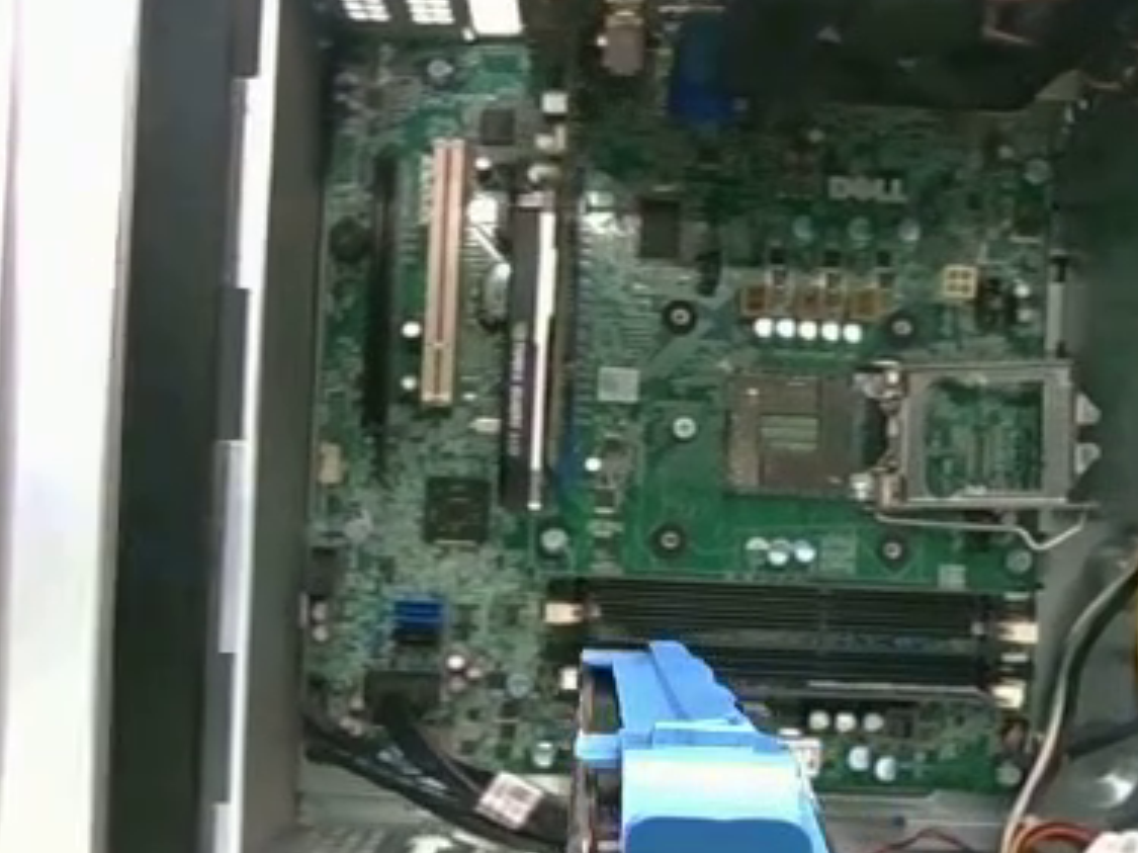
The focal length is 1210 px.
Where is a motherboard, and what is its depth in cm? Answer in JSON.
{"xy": [711, 387], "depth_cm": 40.4}
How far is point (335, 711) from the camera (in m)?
0.399
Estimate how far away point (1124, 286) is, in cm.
36.5
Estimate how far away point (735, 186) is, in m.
0.404
